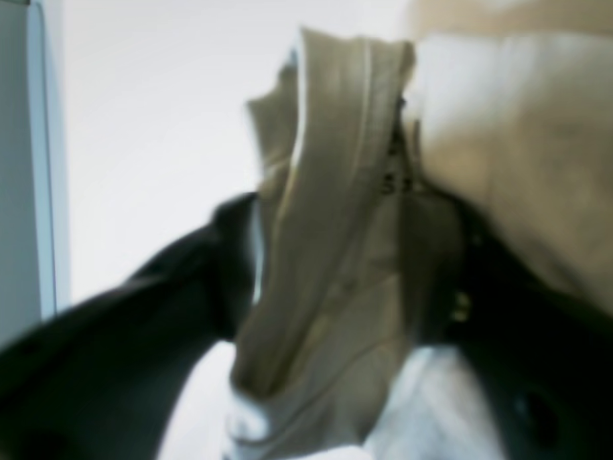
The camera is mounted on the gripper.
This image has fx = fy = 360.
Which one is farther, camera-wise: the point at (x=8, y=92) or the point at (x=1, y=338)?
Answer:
point at (x=1, y=338)
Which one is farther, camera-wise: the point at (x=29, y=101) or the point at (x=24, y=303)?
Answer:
point at (x=24, y=303)
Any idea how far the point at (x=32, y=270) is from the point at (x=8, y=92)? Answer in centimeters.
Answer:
24.8
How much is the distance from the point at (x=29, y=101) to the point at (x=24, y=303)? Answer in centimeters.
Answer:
29.6
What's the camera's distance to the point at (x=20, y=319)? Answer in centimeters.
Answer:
57.6
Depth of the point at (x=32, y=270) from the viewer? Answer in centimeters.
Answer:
56.1
